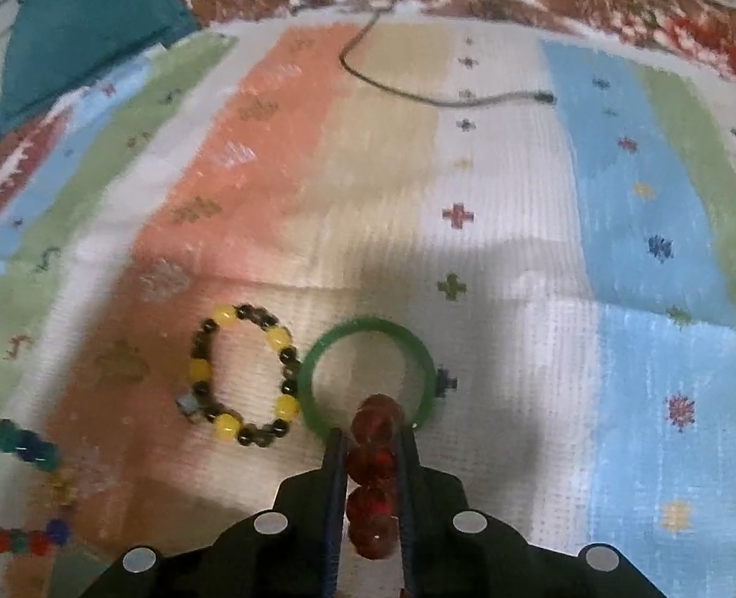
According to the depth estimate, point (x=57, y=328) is 25.7 centimeters from the camera.
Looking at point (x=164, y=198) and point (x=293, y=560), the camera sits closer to point (x=293, y=560).
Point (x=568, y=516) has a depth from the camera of 16.5 centimeters.
